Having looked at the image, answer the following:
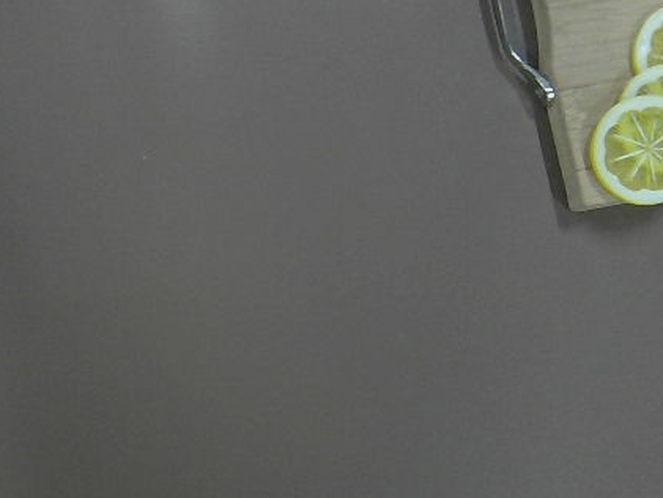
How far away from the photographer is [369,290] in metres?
0.400

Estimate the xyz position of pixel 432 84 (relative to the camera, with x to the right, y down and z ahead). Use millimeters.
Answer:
(55, -91, 418)

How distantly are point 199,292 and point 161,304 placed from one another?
0.021 metres

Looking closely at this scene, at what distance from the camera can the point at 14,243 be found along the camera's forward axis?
378mm

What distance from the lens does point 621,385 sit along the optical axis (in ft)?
1.350

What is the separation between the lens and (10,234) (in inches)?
14.88

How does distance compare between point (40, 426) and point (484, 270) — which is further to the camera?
point (484, 270)

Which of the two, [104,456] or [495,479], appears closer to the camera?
[104,456]

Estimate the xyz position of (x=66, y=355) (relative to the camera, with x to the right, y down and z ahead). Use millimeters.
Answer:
(-139, 56, 374)

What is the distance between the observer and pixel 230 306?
38.9 cm

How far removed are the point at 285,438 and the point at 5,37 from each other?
0.264 meters

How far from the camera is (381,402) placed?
1.293 ft

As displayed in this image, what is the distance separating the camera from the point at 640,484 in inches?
16.00

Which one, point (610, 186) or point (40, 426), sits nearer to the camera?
point (40, 426)

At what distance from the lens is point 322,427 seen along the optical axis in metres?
0.388

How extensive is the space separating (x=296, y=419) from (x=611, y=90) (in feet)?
0.801

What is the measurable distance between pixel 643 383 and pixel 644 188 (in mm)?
106

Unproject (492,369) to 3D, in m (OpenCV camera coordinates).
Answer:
(0.087, 0.066, 0.404)

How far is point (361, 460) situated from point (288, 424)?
0.043 metres

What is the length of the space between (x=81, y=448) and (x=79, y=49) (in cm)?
21.4

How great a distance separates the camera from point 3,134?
0.383m
